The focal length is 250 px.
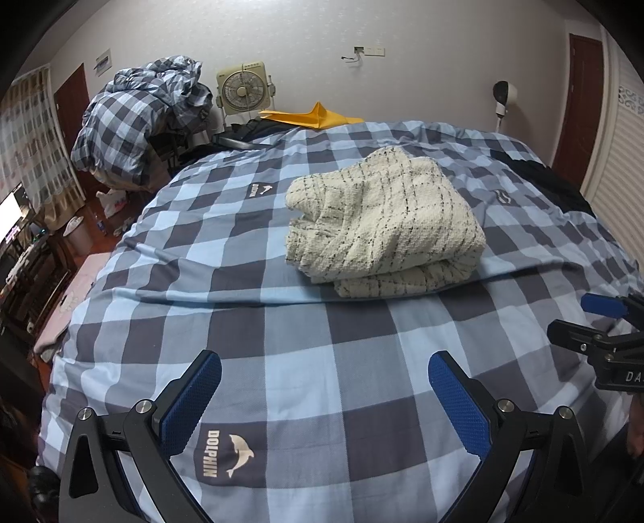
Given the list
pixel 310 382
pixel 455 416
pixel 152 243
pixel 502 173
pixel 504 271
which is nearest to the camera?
pixel 455 416

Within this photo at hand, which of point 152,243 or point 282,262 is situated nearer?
point 282,262

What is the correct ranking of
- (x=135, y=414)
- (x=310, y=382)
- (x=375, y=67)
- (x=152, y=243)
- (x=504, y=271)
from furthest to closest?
(x=375, y=67), (x=152, y=243), (x=504, y=271), (x=310, y=382), (x=135, y=414)

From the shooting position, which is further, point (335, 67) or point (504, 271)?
point (335, 67)

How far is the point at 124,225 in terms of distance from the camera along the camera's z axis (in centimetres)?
147.1

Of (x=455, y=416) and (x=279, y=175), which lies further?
(x=279, y=175)

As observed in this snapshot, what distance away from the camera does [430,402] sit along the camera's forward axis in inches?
8.69

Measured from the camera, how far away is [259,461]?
18.8cm

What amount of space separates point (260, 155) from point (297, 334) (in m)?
0.65

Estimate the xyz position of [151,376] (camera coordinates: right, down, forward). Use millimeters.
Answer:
(-231, 129, 248)

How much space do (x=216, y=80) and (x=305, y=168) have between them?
1.55 meters

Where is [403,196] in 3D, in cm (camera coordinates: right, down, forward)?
(9.9, -10.7, 30.0)

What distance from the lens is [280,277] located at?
34.4cm

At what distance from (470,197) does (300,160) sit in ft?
1.53

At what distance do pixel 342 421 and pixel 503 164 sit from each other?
0.92 m

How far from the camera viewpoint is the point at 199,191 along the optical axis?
58.5 cm

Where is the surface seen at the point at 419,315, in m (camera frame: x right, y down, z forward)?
(0.117, 0.046, 0.294)

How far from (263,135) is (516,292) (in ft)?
3.07

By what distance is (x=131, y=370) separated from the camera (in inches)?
9.84

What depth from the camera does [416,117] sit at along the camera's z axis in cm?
171.8

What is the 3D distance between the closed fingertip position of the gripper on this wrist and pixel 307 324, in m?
0.17

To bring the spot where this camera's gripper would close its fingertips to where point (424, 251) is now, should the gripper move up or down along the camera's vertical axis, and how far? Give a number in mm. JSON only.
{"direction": "up", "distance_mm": 66}

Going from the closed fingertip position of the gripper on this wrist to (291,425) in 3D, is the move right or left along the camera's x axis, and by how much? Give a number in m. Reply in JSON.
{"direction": "left", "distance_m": 0.035}

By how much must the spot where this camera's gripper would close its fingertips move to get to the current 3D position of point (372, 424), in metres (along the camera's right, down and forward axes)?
(0.045, 0.110, 0.082)

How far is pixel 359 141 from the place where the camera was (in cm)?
72.1

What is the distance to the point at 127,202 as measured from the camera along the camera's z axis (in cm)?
172.6

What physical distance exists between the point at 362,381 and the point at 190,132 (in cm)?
144.9
